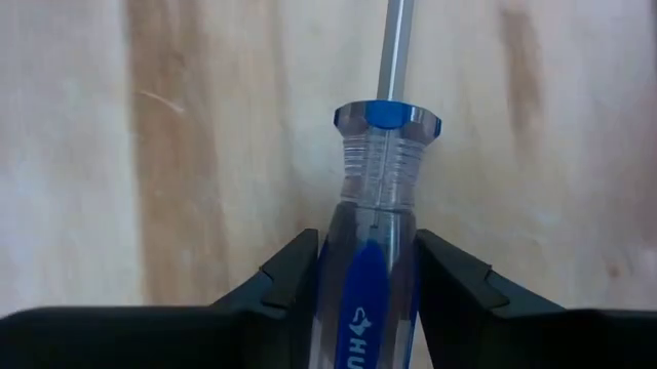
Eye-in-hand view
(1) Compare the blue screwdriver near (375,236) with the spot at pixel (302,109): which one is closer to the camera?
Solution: blue screwdriver near (375,236)
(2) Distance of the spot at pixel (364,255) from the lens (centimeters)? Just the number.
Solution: 8.1
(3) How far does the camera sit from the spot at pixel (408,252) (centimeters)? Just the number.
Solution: 8.3
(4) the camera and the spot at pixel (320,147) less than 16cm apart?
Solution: Yes
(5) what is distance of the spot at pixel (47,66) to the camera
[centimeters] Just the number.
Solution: 12.7
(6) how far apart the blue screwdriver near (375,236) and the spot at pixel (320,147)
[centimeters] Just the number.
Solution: 4.3
